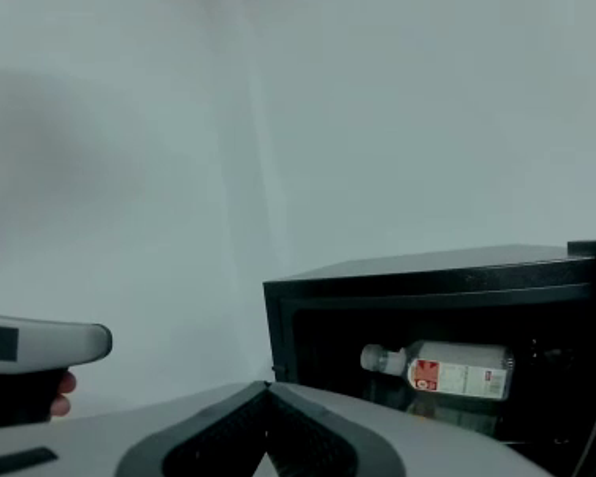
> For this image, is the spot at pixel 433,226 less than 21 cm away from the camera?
Nope
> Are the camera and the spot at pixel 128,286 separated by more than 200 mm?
Yep
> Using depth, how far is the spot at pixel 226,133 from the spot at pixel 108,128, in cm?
Roughly 34.6 cm
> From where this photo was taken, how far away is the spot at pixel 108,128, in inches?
Roughly 16.8 in
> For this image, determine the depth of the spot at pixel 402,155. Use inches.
Roughly 20.3 in
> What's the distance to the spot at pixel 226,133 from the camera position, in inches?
Roughly 27.4 in
